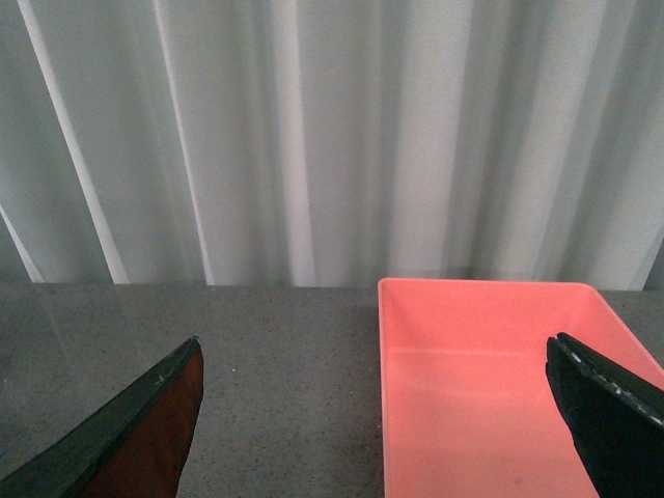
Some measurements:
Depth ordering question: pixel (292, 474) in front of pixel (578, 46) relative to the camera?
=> Yes.
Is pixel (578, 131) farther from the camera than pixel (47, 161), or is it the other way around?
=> Pixel (47, 161).
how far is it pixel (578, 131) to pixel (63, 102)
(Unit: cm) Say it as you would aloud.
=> Sixty-six centimetres.
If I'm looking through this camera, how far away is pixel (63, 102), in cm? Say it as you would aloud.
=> Fifty-three centimetres.
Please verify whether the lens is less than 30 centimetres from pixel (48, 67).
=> No.
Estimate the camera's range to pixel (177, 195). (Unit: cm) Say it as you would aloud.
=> Sixty-three centimetres.
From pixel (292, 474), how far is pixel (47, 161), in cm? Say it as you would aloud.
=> Fifty-six centimetres.
